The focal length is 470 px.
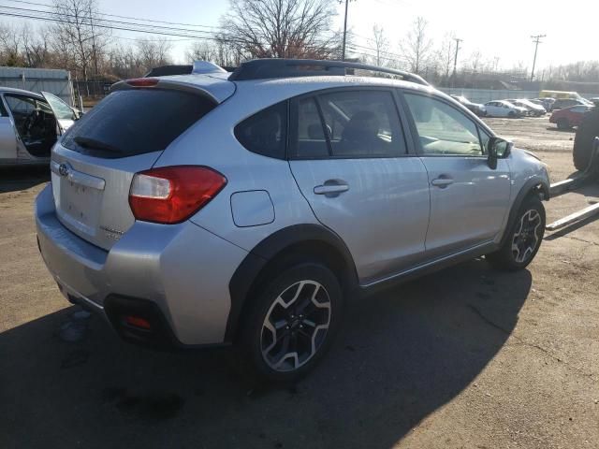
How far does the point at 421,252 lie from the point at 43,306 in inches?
114

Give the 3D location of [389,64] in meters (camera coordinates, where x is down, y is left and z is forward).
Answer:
(-21.90, -12.32, 63.66)

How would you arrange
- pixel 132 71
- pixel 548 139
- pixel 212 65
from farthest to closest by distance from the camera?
pixel 132 71
pixel 548 139
pixel 212 65

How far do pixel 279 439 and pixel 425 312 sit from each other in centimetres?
181

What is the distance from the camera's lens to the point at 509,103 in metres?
42.1

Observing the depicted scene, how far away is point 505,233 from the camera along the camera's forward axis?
4223 mm

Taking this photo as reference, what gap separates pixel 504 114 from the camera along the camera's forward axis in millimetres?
40594

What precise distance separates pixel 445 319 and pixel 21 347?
301cm

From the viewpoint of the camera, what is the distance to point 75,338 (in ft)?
10.5

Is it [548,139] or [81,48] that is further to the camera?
[81,48]

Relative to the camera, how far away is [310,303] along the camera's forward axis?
2.76m

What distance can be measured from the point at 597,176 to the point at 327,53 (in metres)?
34.5

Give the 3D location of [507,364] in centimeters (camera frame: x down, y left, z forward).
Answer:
(91, -135, 303)

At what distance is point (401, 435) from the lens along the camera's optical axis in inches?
94.0

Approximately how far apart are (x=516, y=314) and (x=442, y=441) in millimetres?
1752

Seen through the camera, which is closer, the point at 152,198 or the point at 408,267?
the point at 152,198

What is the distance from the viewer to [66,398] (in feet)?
8.54

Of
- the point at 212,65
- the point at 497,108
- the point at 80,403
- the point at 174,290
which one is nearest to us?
the point at 174,290

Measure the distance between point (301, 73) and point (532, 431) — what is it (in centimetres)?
237

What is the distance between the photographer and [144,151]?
229 cm

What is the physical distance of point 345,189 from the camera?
2.72 meters

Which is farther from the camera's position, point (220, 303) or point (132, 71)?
point (132, 71)

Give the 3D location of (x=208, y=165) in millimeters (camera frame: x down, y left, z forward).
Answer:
(-285, 437, 2236)
